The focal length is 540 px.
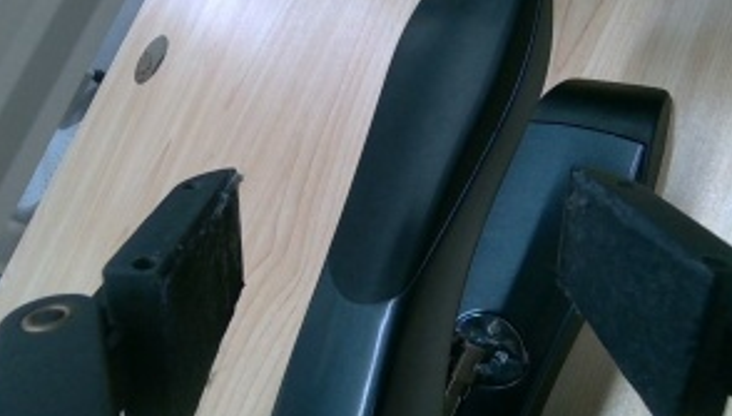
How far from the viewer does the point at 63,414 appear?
51 mm

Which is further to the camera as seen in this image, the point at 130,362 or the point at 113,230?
the point at 113,230

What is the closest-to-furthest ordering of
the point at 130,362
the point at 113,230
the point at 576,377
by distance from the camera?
the point at 130,362 → the point at 576,377 → the point at 113,230

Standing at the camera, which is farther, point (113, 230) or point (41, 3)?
point (41, 3)

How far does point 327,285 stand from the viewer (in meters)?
0.136

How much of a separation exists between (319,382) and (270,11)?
313mm

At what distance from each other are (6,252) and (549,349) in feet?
5.249

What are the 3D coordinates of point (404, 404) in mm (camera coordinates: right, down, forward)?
(9, 45, 129)

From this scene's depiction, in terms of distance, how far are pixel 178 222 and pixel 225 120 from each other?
0.985 ft

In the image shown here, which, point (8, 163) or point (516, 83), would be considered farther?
point (8, 163)

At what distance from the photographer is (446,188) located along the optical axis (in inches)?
4.80

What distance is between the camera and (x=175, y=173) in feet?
1.255

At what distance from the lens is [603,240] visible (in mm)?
88

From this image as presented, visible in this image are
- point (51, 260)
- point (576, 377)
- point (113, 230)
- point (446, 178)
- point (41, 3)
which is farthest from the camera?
point (41, 3)

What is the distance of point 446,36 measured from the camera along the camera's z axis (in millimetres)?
128

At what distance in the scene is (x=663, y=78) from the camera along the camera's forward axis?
19.8 cm

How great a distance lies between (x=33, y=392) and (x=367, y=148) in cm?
9.5

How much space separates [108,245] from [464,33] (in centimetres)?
36.4

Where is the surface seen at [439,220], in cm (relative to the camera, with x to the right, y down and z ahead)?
(1.6, 0.3, 12.3)

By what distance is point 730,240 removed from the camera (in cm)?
17.0

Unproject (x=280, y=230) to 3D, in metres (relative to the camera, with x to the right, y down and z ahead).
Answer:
(-0.047, 0.012, 0.296)

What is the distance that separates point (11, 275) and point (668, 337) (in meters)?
0.568

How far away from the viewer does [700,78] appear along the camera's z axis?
0.624ft
